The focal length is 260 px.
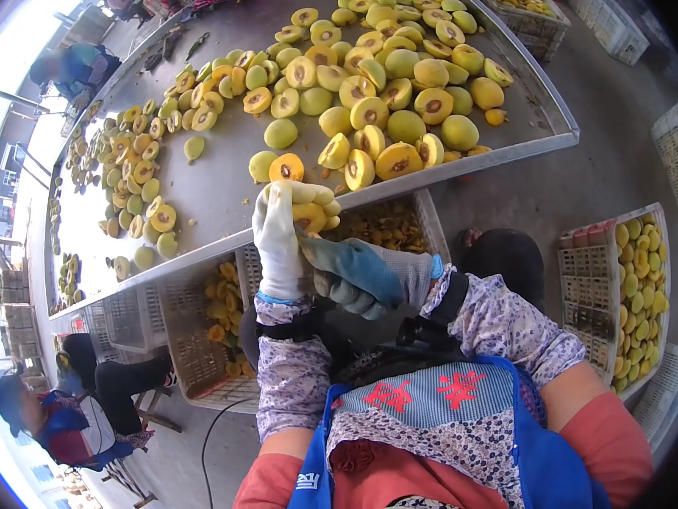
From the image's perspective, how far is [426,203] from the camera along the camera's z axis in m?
0.484

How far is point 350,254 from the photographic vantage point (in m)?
0.265

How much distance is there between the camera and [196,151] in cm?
46.1

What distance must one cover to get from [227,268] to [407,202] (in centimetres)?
58.2

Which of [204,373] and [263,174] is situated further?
[204,373]

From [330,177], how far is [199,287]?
23.93 inches

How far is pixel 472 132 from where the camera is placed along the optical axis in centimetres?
32.3

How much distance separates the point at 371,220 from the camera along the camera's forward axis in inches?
26.90

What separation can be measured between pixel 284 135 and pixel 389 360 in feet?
1.306

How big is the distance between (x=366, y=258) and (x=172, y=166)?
52.0 cm

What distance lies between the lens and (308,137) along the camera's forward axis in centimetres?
41.2

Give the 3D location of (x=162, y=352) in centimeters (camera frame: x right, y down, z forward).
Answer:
(-76.7, 44.1, 89.4)

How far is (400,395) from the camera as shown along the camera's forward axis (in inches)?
9.69

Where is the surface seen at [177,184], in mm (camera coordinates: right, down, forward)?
(-359, -154, 484)

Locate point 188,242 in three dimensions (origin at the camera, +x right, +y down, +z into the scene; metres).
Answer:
(-0.303, -0.022, 0.464)

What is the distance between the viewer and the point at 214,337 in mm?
788

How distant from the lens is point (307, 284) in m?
0.325

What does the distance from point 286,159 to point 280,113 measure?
0.101 meters

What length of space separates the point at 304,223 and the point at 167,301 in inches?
23.94

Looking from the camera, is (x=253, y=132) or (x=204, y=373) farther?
(x=204, y=373)
